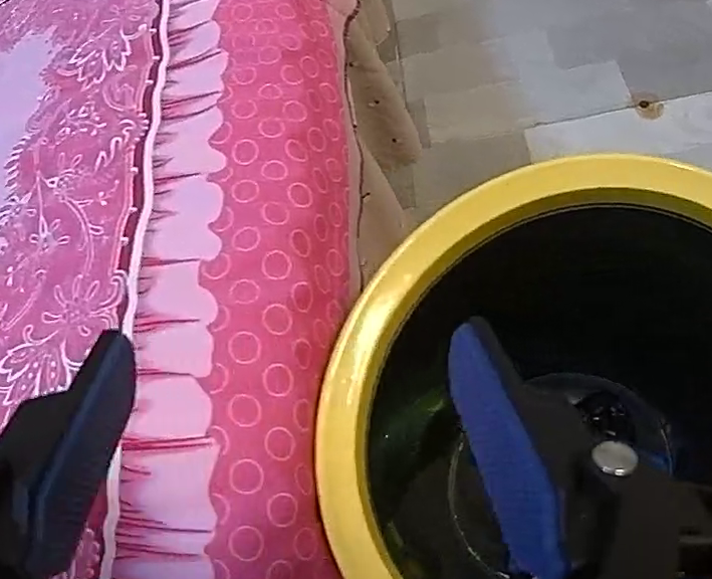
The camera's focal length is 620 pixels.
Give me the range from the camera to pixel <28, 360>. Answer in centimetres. 28.8 centimetres
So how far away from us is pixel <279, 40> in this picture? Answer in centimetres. 37.3 centimetres
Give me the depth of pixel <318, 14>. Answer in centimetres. 41.0 centimetres
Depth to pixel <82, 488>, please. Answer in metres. 0.087 metres
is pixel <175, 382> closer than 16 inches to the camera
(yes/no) yes
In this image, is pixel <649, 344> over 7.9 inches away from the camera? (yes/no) yes
